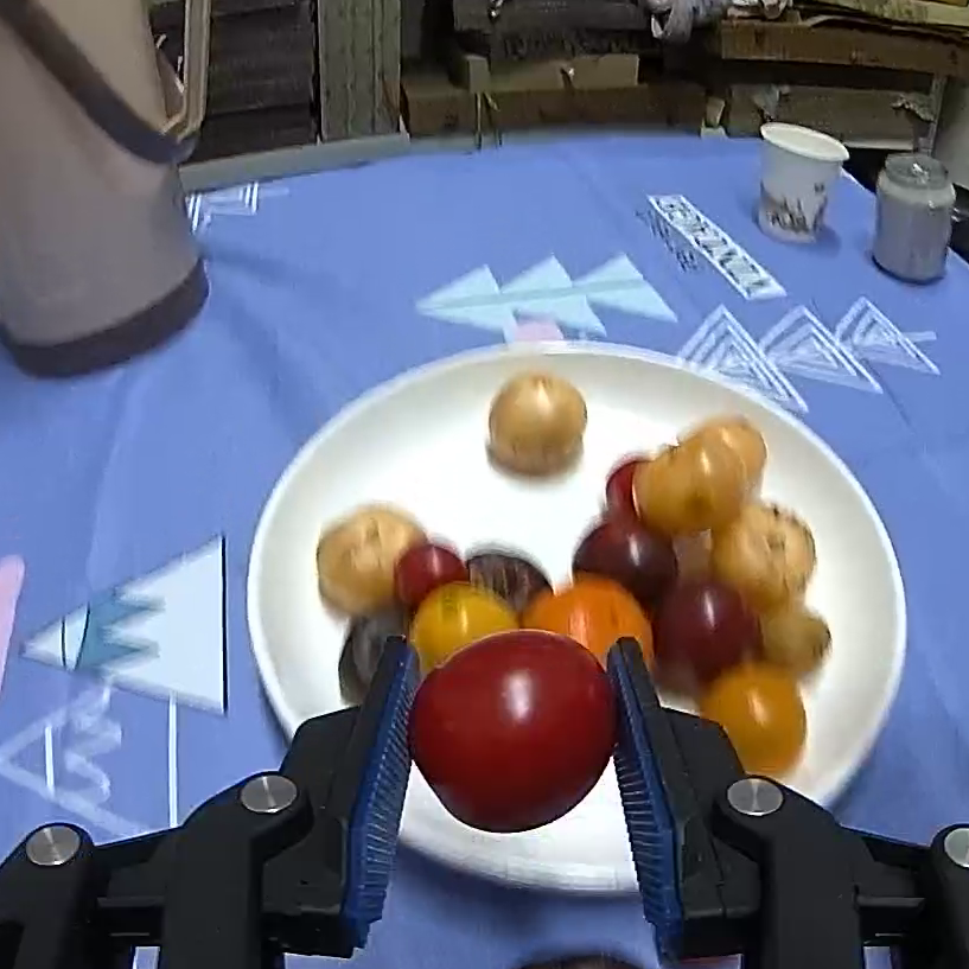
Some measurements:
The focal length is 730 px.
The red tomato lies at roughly 4 inches from the camera.
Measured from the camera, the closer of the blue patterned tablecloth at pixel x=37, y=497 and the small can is the blue patterned tablecloth.
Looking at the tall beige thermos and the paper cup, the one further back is the paper cup.
